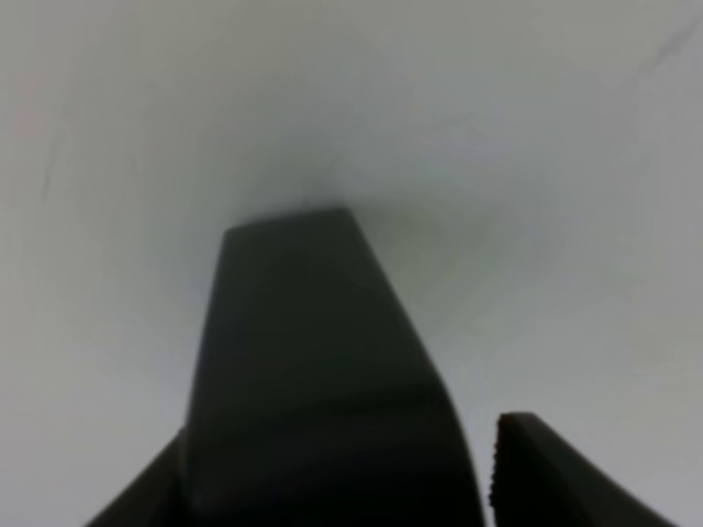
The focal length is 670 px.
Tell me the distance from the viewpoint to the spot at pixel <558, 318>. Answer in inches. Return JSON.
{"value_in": 7.5}
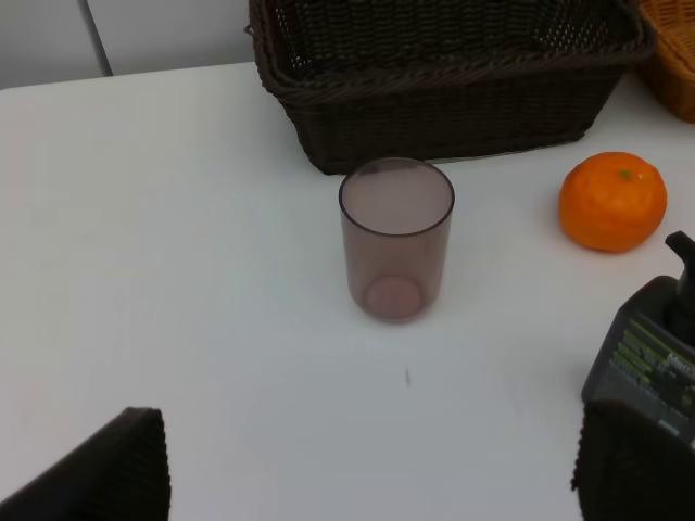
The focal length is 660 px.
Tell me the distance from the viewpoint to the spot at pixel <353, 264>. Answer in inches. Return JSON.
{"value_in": 16.7}
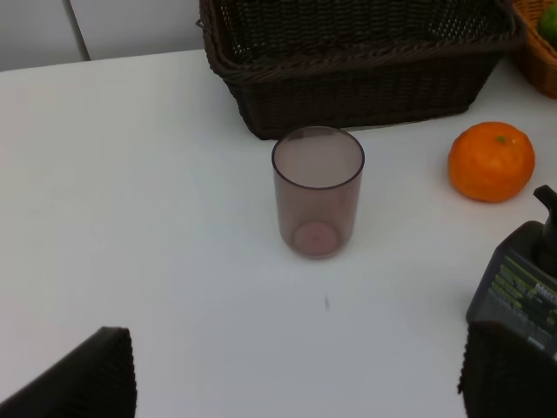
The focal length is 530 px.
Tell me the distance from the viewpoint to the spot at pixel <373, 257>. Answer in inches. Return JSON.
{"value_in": 18.0}
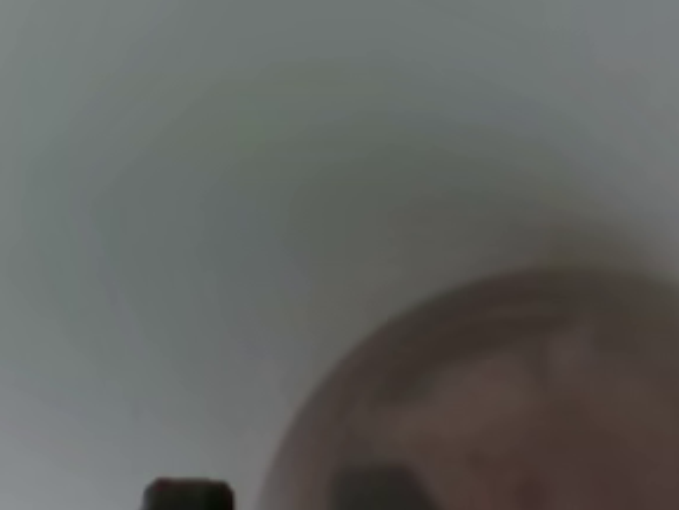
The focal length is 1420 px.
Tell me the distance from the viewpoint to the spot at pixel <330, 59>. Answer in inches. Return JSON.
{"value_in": 6.1}
